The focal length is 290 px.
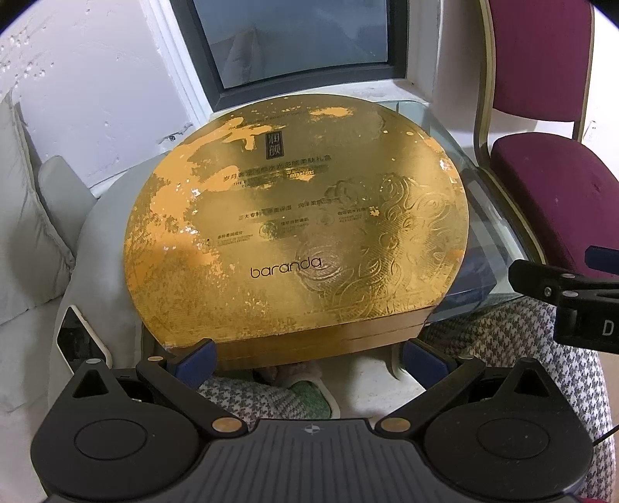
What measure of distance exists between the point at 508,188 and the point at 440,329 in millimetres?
287

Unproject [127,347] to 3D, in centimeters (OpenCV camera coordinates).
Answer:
(-24.7, 9.9, 31.8)

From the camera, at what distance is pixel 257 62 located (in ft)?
1.718

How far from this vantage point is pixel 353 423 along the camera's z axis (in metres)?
0.060

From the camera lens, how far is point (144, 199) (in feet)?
0.963

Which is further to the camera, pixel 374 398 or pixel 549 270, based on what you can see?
pixel 374 398

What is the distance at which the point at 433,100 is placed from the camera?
0.523 m

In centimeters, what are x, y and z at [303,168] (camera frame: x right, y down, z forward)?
(-1.0, -10.6, 28.2)

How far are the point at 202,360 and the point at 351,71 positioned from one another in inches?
26.97

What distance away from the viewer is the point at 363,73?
560 mm

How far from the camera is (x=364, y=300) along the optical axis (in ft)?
0.707

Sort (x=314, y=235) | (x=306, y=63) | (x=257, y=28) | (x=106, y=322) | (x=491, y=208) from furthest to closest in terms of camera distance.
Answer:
(x=306, y=63) > (x=257, y=28) > (x=491, y=208) > (x=106, y=322) > (x=314, y=235)

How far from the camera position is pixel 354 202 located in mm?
256

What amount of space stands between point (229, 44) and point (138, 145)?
0.991 ft

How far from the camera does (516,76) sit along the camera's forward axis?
358mm

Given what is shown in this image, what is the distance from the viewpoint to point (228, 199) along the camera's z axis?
27.5cm

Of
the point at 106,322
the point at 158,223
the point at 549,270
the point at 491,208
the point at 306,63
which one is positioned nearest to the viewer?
the point at 549,270

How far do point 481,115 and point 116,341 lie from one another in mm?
726

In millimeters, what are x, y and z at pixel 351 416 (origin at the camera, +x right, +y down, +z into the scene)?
(92, 345, 631)

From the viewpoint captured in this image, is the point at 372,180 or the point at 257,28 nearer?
the point at 372,180

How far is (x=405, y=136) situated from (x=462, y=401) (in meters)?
0.297

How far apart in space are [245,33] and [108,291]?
57.8 centimetres

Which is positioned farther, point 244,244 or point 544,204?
point 544,204
